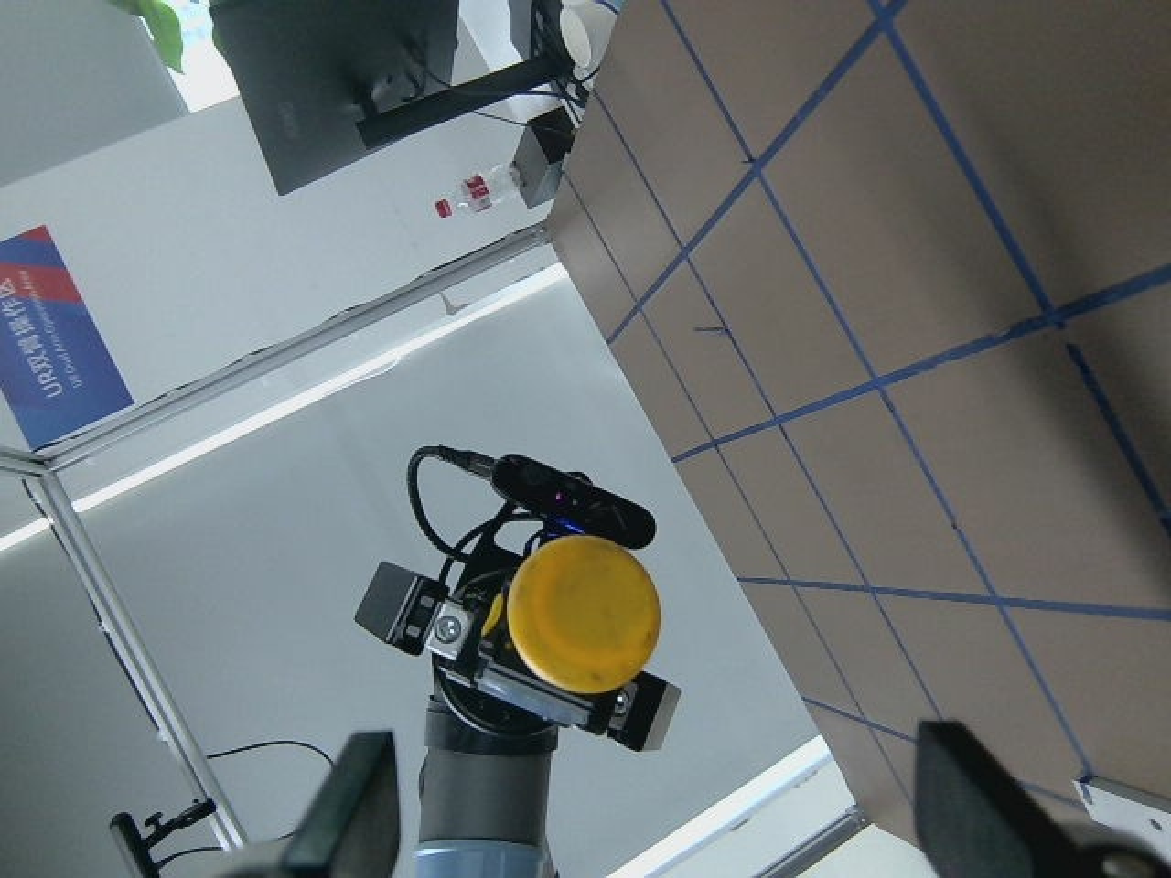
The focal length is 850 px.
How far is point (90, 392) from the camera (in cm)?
243.5
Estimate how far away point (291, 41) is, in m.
1.081
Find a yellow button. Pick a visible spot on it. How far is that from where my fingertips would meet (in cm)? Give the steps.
Where the fingertips would meet: pixel (651, 745), depth ≈ 16.0 cm
Yellow button: pixel (582, 602), depth ≈ 21.4 cm
Ahead = object depth - fingertip depth = 21.4 - 16.0 = 5.4 cm
Right of the fingertips ≈ -1.3 cm
Down from the fingertips ≈ -1.6 cm
Straight-line distance = √(ahead² + right² + down²) = √(5.4² + (-1.3)² + (-1.6)²) = 5.8 cm
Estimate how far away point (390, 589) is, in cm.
32.9
